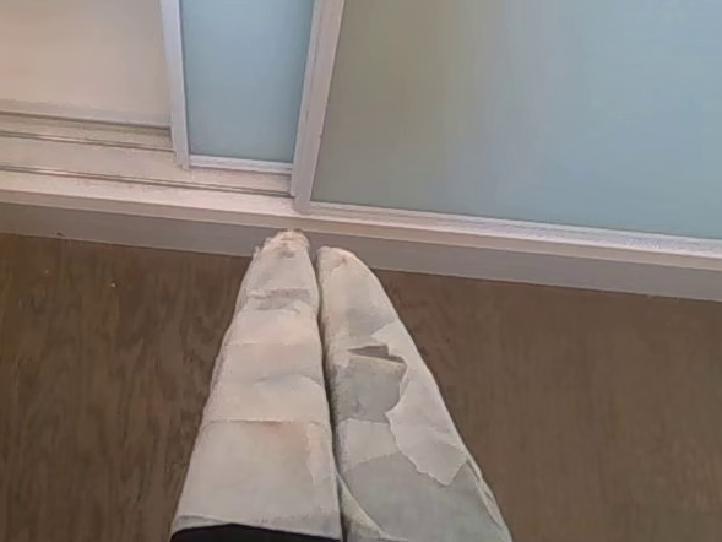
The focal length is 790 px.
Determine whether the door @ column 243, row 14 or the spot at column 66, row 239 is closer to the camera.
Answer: door @ column 243, row 14
